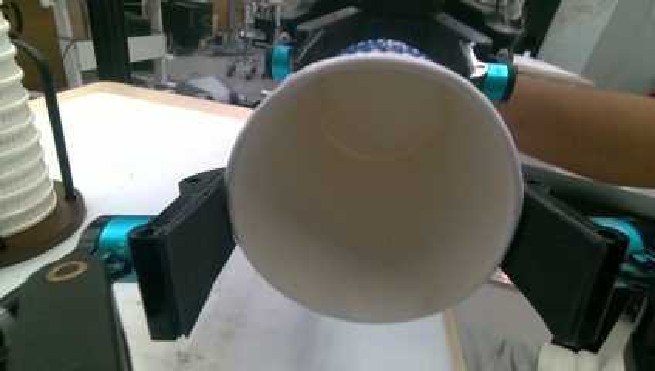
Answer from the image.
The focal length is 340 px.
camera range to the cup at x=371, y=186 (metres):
0.139
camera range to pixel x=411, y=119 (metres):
0.132
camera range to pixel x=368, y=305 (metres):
0.100
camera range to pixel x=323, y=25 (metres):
0.165
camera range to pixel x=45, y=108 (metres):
0.446
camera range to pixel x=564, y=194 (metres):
0.355
